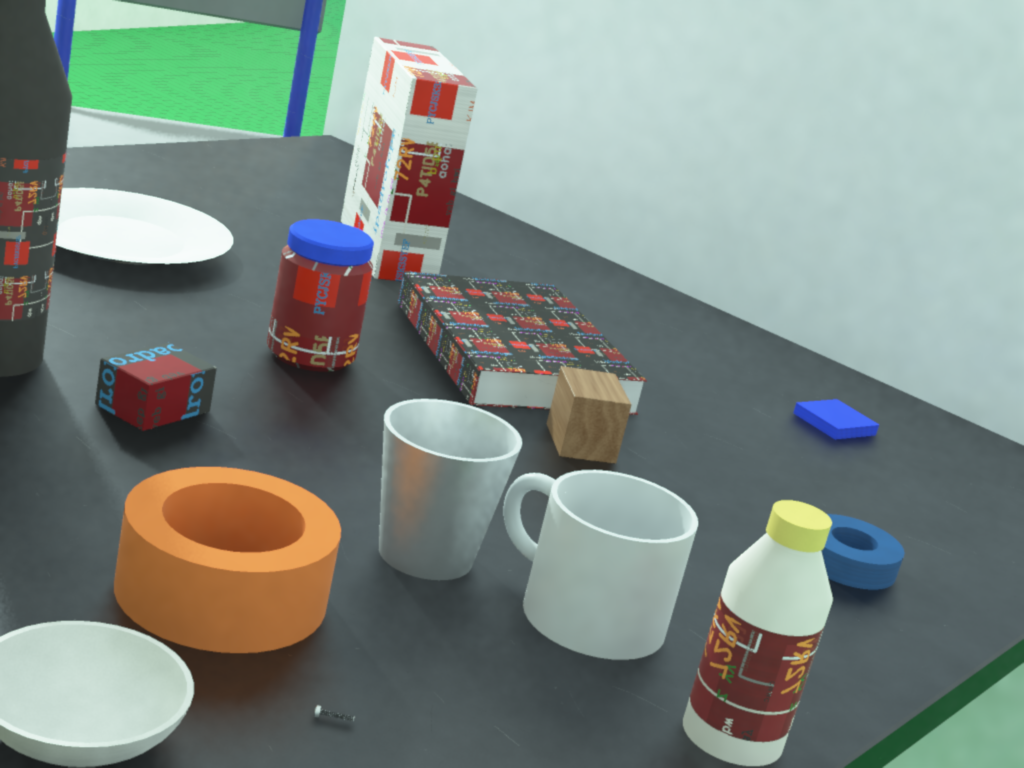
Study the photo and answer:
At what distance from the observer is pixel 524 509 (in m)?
1.03

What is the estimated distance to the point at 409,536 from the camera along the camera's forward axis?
2.961 feet

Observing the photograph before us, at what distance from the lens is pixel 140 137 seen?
7.999 feet

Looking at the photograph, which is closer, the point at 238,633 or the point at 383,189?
the point at 238,633

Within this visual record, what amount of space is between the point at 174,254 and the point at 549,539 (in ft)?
1.89

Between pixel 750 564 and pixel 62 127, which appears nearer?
pixel 750 564

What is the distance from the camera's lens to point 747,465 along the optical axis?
1.18m

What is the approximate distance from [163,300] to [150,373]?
228 millimetres

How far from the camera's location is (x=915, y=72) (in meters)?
1.36

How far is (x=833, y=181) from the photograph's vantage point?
4.685 ft

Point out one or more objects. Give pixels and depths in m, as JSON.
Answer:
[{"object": "box", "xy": [408, 156], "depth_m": 1.350}]

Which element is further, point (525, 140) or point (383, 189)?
point (525, 140)

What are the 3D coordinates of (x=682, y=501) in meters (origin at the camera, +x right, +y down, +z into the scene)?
(0.099, 0.068, 0.908)

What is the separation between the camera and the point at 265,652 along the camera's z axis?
80.8 cm

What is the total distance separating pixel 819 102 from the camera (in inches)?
56.08

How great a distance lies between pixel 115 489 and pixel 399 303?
0.45 metres

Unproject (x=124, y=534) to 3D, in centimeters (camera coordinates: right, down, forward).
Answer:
(-20.1, 7.8, 81.2)

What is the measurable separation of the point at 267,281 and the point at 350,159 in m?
0.46
